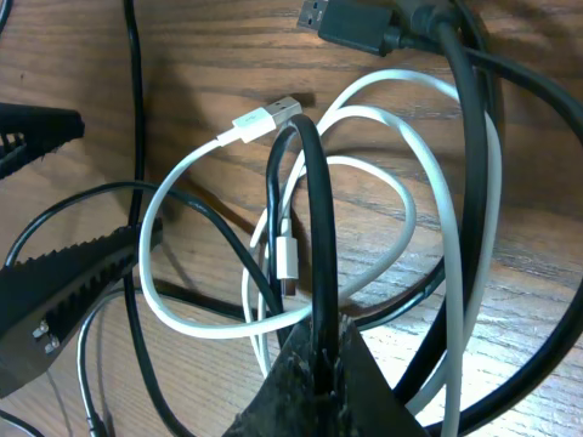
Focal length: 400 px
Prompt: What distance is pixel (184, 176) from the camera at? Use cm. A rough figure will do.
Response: about 20 cm

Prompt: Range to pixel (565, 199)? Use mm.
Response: about 114 mm

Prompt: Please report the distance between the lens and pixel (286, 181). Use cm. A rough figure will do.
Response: about 17 cm

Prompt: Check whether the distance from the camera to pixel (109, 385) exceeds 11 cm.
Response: yes

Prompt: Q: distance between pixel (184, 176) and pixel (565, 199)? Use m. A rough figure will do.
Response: about 0.16 m

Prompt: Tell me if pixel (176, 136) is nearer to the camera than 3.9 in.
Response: no

